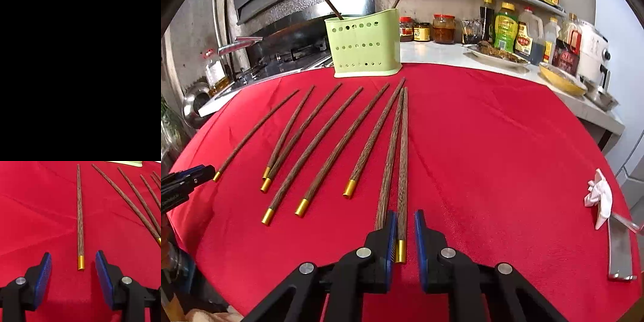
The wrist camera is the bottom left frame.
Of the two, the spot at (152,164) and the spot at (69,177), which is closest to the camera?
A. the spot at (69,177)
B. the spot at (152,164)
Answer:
A. the spot at (69,177)
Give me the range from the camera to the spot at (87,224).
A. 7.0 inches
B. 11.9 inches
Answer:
A. 7.0 inches
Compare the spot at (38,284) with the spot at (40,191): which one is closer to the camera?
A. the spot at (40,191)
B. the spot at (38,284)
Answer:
B. the spot at (38,284)
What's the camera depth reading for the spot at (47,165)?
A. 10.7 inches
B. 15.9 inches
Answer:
A. 10.7 inches
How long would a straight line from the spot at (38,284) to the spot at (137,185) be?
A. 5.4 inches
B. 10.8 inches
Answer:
B. 10.8 inches
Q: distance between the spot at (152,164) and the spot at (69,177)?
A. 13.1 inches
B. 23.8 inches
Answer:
A. 13.1 inches
